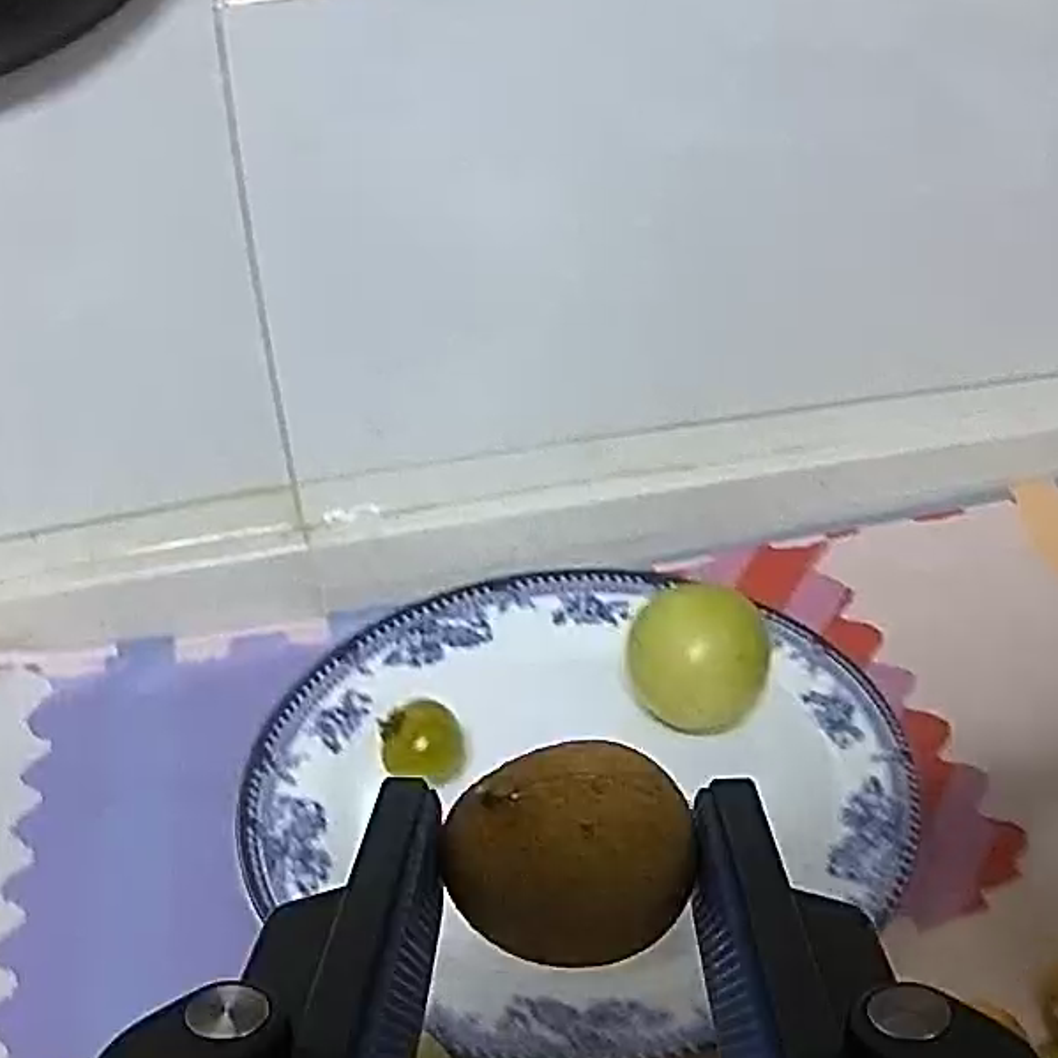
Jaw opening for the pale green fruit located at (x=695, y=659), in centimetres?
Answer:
5.0 cm
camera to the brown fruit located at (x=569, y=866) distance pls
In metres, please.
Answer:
0.108 m
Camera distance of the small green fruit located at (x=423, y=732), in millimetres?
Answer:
345 mm
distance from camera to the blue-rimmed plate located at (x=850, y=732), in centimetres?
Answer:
35.3 cm
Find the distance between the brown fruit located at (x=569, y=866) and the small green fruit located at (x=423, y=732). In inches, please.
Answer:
9.6 in
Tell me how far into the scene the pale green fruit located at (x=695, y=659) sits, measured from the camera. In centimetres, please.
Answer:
34.9 cm
